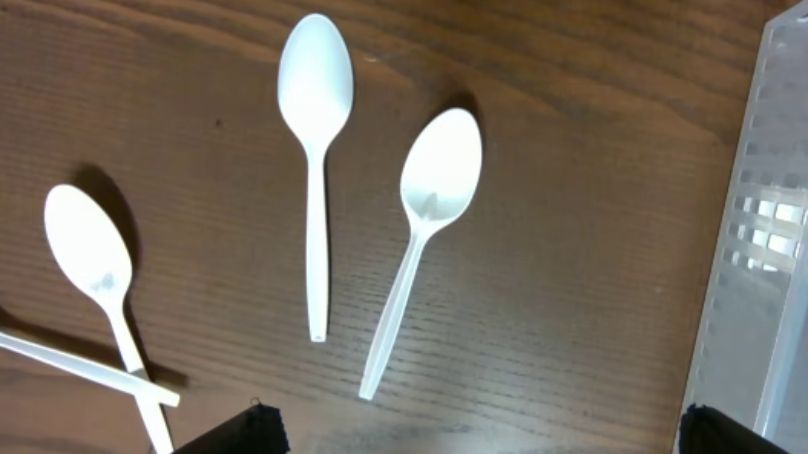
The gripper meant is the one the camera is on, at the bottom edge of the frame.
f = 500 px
**Question:** Are my finger tips less than 10 cm off from the white spoon at (91,253)?
A: Yes
B: No
**Answer:** B

